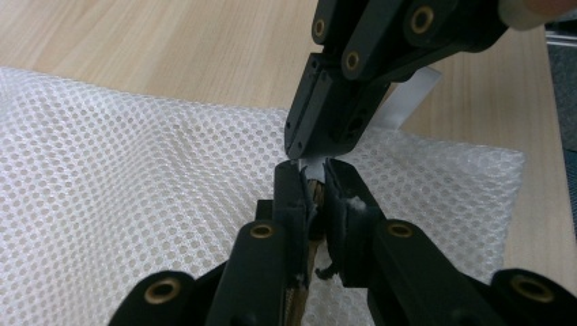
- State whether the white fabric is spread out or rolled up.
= Spread out
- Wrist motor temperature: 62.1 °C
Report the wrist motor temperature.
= The wrist motor temperature is 62.1 °C.
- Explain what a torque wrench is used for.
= A torque wrench is used to tighten a bolt or nut to a specific torque.
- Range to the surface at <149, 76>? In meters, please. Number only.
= 0.155
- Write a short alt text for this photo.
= Two black grippers meet over white mesh fabric on a wood-grain tabletop.
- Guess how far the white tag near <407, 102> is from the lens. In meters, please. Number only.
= 0.117
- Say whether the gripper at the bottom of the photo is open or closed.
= The gripper at the bottom is nearly closed, with its fingertips close together.
